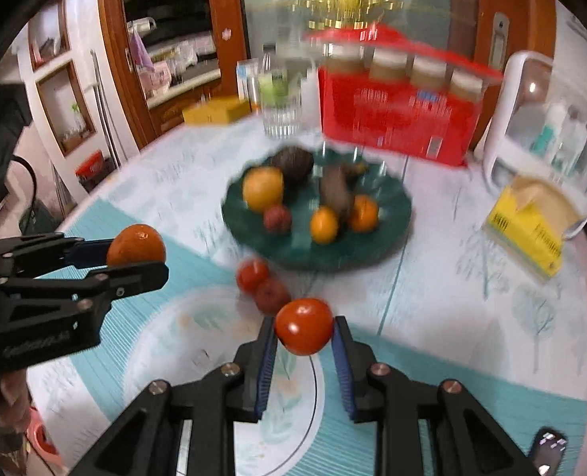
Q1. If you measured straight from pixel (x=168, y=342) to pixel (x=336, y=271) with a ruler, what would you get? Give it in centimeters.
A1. 19.1

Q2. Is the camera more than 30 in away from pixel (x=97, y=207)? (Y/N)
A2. N.

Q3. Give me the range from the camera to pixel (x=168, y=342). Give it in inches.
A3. 8.1

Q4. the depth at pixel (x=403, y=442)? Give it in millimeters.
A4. 40

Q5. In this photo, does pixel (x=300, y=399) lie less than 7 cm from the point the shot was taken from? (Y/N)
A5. N.

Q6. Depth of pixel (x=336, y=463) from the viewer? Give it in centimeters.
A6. 12.6

